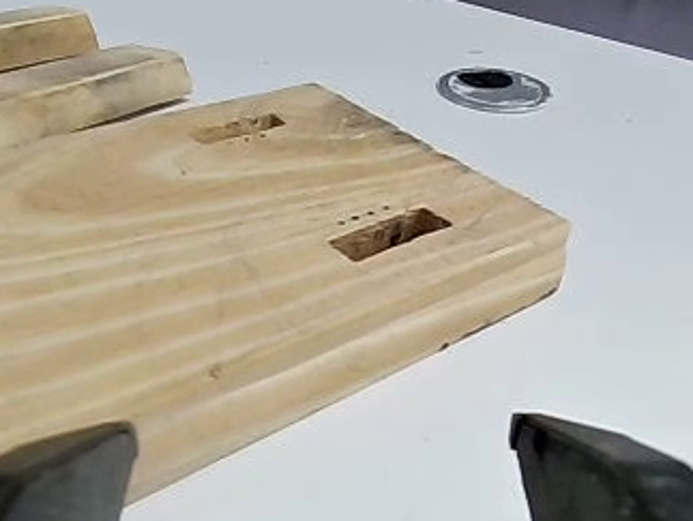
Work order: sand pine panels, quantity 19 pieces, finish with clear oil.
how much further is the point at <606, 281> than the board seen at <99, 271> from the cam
roughly 41 millimetres
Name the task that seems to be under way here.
Assembling wooden parts
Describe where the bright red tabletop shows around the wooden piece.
The tabletop is white, not red.
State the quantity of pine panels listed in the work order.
The work order lists 19 pieces.
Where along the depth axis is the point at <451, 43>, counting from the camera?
roughly 393 millimetres
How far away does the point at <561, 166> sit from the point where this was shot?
roughly 282 millimetres
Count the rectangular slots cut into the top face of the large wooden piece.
Two
